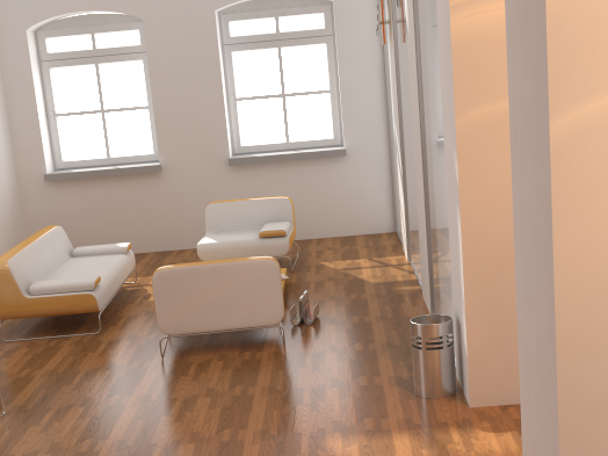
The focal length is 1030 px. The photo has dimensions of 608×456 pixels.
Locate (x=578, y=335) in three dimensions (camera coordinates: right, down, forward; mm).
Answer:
(880, 346, 3282)

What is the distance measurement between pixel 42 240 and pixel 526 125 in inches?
257

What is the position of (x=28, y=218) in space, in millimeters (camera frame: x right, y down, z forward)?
(-3185, -102, 11941)

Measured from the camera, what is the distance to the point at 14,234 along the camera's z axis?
11.6m

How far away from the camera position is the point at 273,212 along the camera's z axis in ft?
34.8

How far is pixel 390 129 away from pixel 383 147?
0.75 feet

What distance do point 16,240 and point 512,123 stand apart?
8.78 metres

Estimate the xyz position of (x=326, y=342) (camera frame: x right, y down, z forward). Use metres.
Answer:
(0.16, 0.83, 7.40)

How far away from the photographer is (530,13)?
11.0 feet

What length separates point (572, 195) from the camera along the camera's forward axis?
321 centimetres

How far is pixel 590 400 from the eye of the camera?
3314 millimetres

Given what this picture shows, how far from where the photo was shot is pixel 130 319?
8.66m

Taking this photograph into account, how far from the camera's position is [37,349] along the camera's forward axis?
7.92 meters

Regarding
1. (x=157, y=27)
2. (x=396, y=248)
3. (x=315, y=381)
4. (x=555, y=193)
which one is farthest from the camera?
(x=157, y=27)

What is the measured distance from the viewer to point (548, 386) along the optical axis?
346cm

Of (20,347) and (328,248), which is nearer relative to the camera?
(20,347)

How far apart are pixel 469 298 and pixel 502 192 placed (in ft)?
2.00

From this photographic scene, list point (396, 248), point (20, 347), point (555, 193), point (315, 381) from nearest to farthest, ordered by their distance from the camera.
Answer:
point (555, 193), point (315, 381), point (20, 347), point (396, 248)

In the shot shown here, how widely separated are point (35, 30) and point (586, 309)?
32.3ft

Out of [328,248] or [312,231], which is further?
[312,231]

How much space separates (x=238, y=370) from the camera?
689cm

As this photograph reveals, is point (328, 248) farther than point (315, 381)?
Yes

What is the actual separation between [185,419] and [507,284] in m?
2.02
